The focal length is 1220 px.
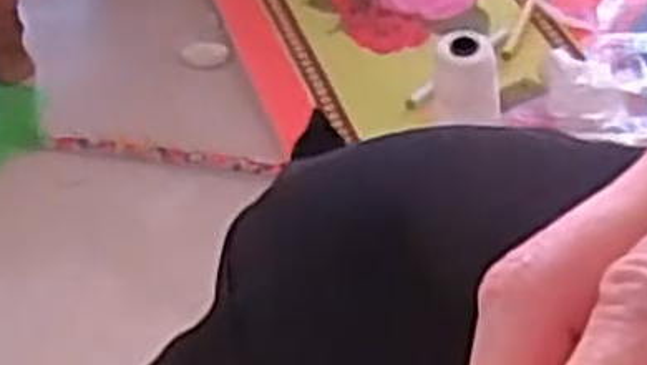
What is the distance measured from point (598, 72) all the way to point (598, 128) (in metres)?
0.076

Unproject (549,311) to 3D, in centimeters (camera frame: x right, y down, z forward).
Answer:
(3.7, 2.1, 20.1)

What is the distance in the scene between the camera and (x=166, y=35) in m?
1.291

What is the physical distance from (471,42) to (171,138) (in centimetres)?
35.6

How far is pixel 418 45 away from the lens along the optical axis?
3.713 feet

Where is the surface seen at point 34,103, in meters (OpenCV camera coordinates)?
(-0.271, -0.075, 1.158)

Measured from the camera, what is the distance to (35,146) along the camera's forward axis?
1.088 meters

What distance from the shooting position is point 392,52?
1.132m

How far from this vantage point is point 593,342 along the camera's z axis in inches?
7.34

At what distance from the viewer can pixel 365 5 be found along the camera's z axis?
1170 mm

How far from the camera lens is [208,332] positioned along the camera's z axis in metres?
0.370

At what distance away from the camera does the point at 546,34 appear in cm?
111.2

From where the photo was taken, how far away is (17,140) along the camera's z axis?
1117 mm

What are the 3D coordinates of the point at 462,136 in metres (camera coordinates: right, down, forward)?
(0.043, -0.014, 0.371)
